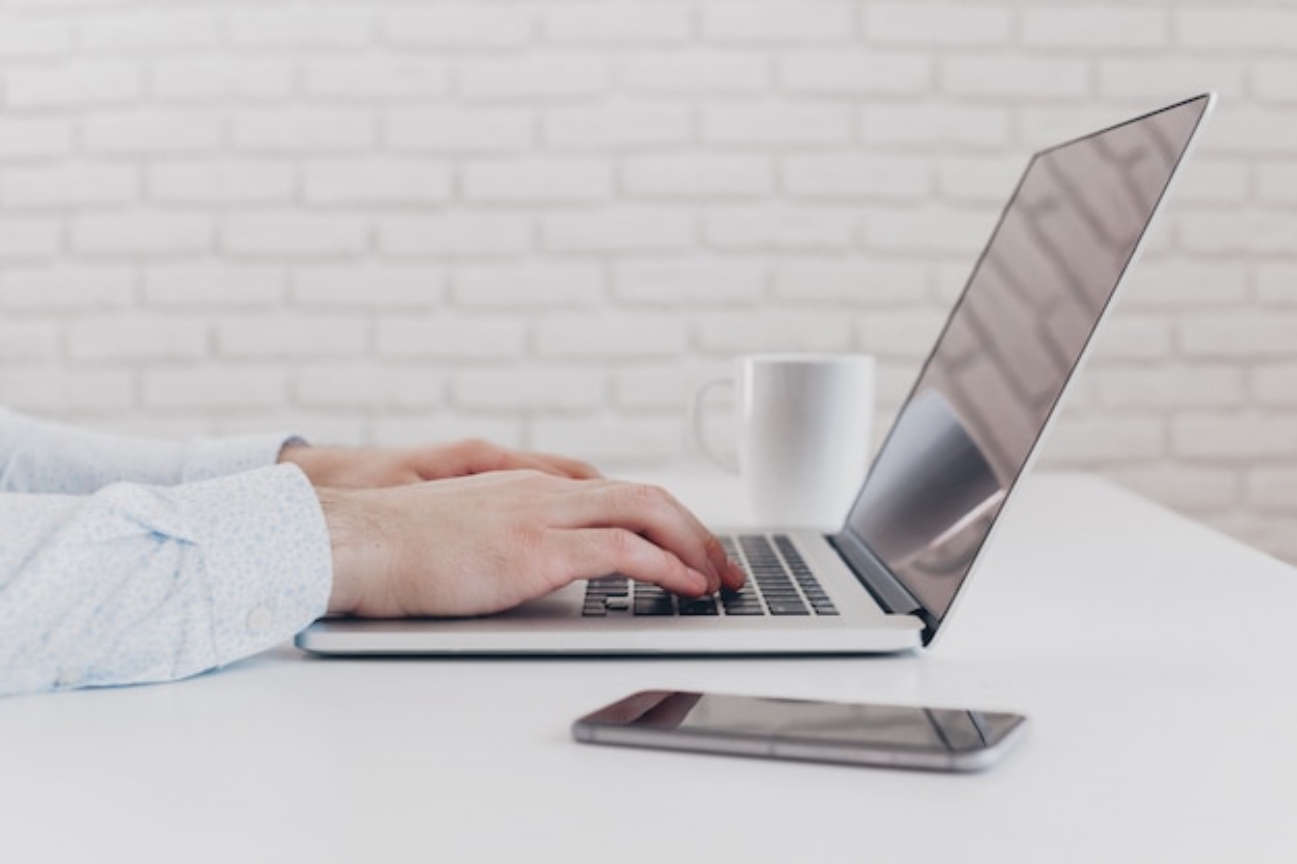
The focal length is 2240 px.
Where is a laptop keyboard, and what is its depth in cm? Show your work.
Position in the image: (753, 599)
Endpoints: (585, 601), (815, 579)
Span in pixels = √((815 - 585)² + (601 - 579)²) = 231 px
True span ≈ 9.6 cm
Depth = focal length · true span / span in pixels = 2240 · 9.6 / 231 = 93.1 cm
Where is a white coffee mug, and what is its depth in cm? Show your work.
Position in the image: (798, 434)
Endpoints: (796, 355), (800, 525)
Span in pixels = √((800 - 796)² + (525 - 355)²) = 170 px
True span ≈ 9.1 cm
Depth = focal length · true span / span in pixels = 2240 · 9.1 / 170 = 119.9 cm
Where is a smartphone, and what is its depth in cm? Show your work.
Position in the image: (804, 728)
Endpoints: (572, 724), (1016, 740)
Span in pixels = √((1016 - 572)² + (740 - 724)²) = 444 px
True span ≈ 14.0 cm
Depth = focal length · true span / span in pixels = 2240 · 14.0 / 444 = 70.6 cm
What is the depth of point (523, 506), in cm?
87.8
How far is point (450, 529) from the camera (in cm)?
86.3
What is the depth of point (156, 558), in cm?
81.7
